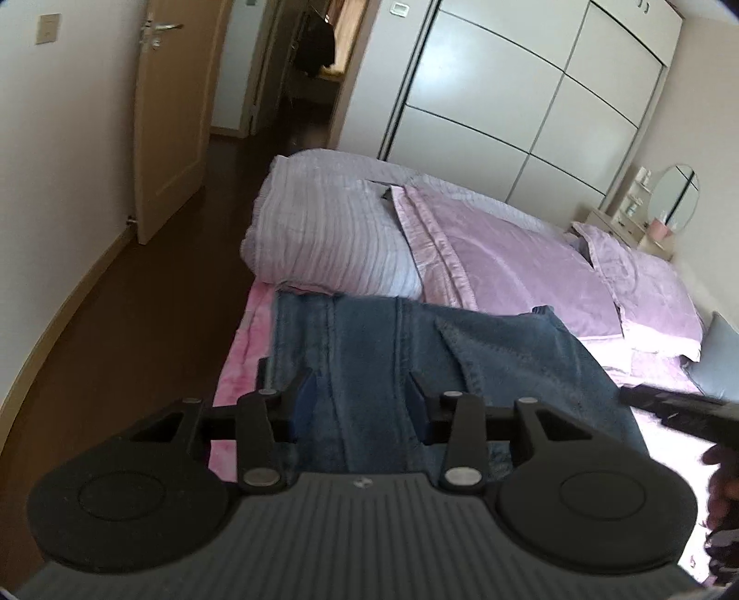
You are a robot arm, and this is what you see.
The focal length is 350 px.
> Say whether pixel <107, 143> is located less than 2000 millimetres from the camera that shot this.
Yes
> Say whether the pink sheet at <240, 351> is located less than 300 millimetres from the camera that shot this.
No
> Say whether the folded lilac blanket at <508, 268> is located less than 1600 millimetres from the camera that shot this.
Yes
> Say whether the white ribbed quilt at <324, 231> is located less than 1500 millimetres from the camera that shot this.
Yes
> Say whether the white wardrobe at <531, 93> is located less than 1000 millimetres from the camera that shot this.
No
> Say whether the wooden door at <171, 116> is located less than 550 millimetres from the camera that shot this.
No
